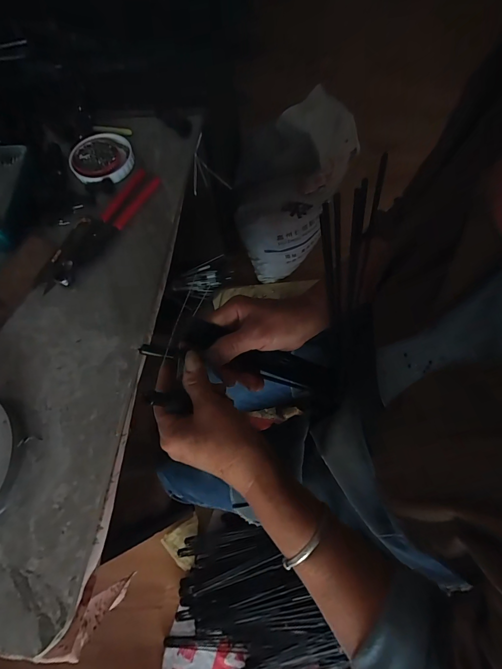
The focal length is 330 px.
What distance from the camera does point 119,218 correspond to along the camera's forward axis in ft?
1.43

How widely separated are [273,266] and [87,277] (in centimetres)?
90.6

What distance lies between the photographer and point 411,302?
27.1cm

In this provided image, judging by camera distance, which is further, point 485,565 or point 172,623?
point 172,623

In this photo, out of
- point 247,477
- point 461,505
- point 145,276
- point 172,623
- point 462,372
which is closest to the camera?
point 461,505

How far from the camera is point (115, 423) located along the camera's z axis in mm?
345

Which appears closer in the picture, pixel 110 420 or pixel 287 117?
pixel 110 420

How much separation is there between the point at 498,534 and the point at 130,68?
2.480 feet

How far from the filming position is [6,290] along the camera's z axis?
0.40 meters

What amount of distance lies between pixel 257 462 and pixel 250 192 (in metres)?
0.94

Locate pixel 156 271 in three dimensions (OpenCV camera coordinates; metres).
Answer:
(-0.122, -0.082, 0.428)

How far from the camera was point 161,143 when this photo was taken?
0.51m

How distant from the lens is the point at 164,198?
1.492 feet

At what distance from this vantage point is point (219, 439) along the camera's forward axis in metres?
0.27

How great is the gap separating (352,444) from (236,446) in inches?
7.78

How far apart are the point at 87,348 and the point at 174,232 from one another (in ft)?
0.63

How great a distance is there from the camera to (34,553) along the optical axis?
1.005ft

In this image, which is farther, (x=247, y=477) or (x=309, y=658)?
(x=309, y=658)

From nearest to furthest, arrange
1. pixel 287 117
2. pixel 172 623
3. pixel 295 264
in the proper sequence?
pixel 287 117 → pixel 172 623 → pixel 295 264

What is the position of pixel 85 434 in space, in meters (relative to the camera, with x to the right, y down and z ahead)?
(-0.172, 0.104, 0.343)

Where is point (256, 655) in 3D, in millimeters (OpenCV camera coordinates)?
(15, 833, 860)

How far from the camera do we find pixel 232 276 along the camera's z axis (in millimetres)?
1299

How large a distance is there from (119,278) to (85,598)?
1.112 feet
